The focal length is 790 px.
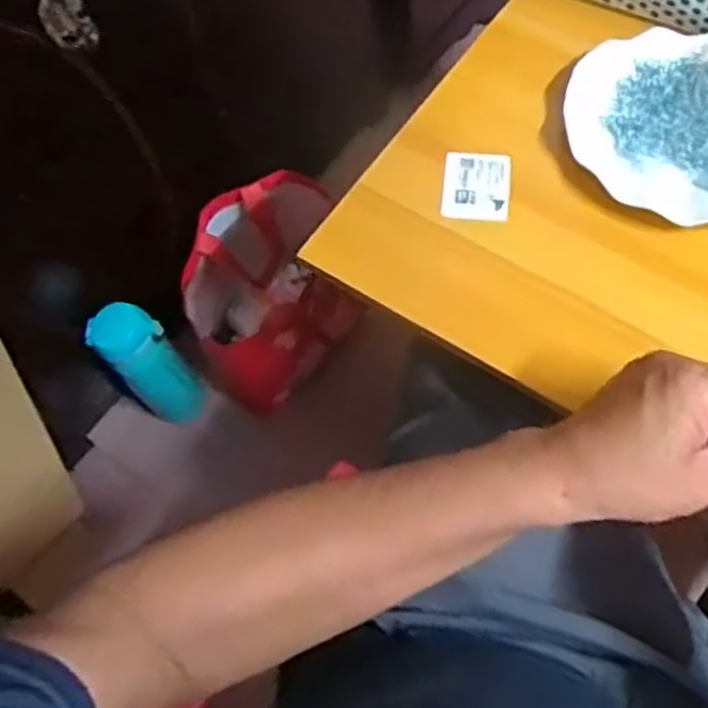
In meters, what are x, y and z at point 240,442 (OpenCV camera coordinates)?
(-0.137, 0.103, 1.116)

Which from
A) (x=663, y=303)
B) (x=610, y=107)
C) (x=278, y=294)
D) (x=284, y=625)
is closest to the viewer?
(x=284, y=625)

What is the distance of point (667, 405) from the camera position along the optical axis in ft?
1.260

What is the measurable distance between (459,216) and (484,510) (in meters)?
0.237

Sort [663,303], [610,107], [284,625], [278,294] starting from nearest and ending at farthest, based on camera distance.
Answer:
1. [284,625]
2. [663,303]
3. [610,107]
4. [278,294]

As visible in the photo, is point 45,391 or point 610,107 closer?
point 610,107

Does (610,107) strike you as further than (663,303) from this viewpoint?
Yes

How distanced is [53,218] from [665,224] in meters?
0.650

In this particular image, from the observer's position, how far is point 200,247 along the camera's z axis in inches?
36.11

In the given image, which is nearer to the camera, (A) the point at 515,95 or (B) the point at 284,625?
(B) the point at 284,625

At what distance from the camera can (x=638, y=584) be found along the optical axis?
0.532 metres

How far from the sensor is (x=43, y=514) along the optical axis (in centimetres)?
79.0

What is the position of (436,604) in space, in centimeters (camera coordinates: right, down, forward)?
(5.6, 14.9, 53.2)

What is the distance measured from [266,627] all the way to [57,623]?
0.094 metres

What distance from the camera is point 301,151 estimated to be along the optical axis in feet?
3.543

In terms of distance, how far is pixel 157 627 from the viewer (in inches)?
16.20

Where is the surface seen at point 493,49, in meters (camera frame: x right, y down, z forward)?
(0.119, -0.259, 0.626)

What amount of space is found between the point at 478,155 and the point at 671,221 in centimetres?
15.4

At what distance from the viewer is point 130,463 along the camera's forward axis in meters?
1.095

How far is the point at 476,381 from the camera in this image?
577 millimetres

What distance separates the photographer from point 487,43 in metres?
0.632

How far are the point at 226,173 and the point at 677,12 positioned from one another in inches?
24.21

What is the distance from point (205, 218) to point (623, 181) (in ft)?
1.705
